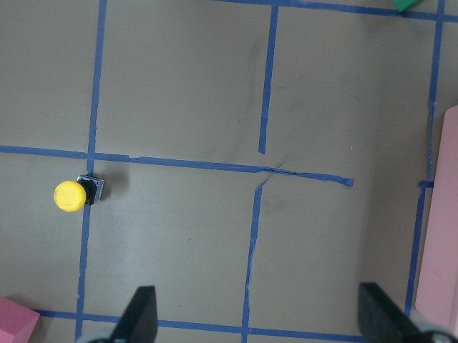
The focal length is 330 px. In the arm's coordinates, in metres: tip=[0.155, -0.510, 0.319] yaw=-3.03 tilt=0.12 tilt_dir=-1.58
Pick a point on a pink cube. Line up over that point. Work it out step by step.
Pink cube: at (18, 319)
Where the gripper would land: (238, 216)
Gap right in the image: about -0.306 m
Gap up in the image: about -0.132 m
Image right, in the arm's axes = (cos(yaw), sin(yaw)) = (cos(-3.03), sin(-3.03)) = (-0.994, -0.111)
Image up, in the arm's axes = (-sin(yaw), cos(yaw)) = (0.111, -0.994)
Move = gap right * image right + gap up * image up = -0.306 * (-0.994, -0.111) + (-0.132) * (0.111, -0.994) = (0.290, 0.165) m
Goal = tip + move = (0.155, -0.510) + (0.290, 0.165) = (0.445, -0.345) m
Distance to move = sqrt(0.290^2 + 0.165^2) = 0.334 m
Lined up to begin with (within 0.02 m)? 0.334 >= 0.02, so no
